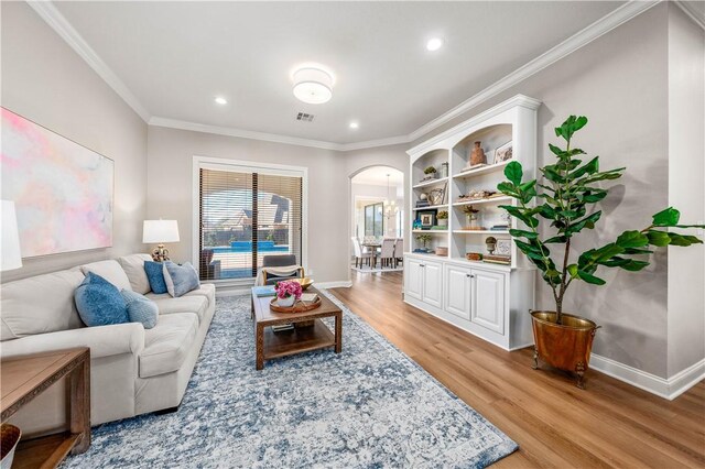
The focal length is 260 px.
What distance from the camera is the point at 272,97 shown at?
11.4 ft

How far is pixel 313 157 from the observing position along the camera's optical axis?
17.2 feet

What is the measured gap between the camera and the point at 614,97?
2.20 m

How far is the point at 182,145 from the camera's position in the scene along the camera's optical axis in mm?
4332

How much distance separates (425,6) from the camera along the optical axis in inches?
80.0

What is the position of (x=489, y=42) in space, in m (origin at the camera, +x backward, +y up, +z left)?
(-2.43, 1.77, -1.27)

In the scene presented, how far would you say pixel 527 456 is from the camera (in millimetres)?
1451

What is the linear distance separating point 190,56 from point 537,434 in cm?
424

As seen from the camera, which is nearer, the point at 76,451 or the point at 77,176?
the point at 76,451

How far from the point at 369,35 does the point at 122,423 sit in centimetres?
344

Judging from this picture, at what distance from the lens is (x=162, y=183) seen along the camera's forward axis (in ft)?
13.8

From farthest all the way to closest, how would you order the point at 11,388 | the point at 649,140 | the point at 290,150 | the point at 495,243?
the point at 290,150 > the point at 495,243 > the point at 649,140 > the point at 11,388

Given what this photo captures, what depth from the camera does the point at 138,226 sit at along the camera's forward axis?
3.75 metres

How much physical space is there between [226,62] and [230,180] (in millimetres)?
2300

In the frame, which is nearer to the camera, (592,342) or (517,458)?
(517,458)

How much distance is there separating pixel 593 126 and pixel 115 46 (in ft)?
14.7

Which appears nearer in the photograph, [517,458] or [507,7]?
[517,458]

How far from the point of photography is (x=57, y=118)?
2209 mm

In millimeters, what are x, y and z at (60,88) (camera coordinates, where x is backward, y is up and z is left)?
(-2246, 1246, 2496)

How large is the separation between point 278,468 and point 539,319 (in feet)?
7.44

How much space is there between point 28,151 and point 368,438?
9.99 feet

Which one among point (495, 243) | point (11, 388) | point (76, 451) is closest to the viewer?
point (11, 388)

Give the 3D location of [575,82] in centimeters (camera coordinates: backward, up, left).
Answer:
(-246, 142, -208)
